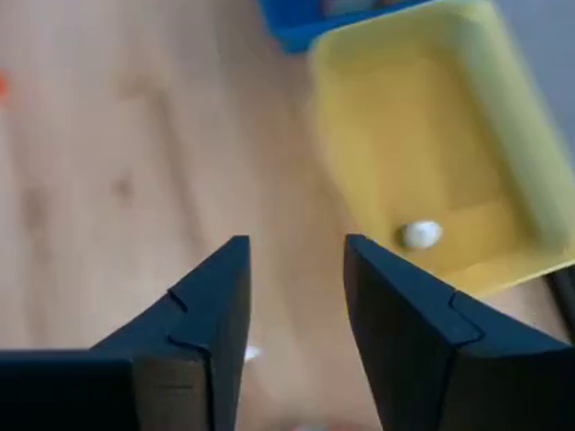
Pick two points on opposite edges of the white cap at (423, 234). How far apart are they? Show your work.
Real size ≈ 2.7 cm
Edge pixels: (403, 234), (440, 234)
Size in the image = 440 − 403 = 37 px
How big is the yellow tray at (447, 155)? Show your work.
Real size ≈ 19.6 cm
Edge pixels: (382, 17), (504, 286)
Size in the image = √((504 − 382)² + (286 − 17)²) = 295 px
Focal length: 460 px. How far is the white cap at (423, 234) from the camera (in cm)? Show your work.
Distance = focal length × real size / size in the image = 460 × 2.7 / 37 = 33.6 cm
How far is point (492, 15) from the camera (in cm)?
31.5
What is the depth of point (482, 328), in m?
0.065
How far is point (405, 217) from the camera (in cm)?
33.5
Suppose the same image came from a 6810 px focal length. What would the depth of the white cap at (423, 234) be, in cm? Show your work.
Distance = focal length × real size / size in the image = 6810 × 2.7 / 37 = 496.9 cm
